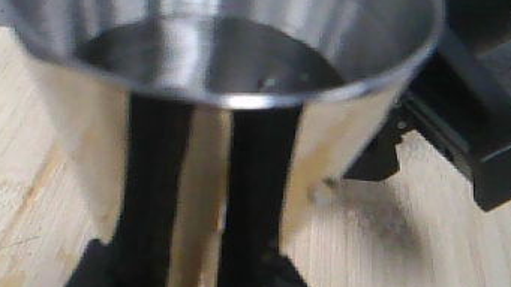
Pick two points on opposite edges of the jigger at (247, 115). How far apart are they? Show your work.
True size: about 3.8 cm
Endpoints: (75, 171), (425, 59)
Apparent size = sqrt((425 - 75)^2 + (171 - 59)^2) = 367 px
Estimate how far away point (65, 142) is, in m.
0.080
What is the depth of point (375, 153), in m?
0.220
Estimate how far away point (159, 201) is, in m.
0.074
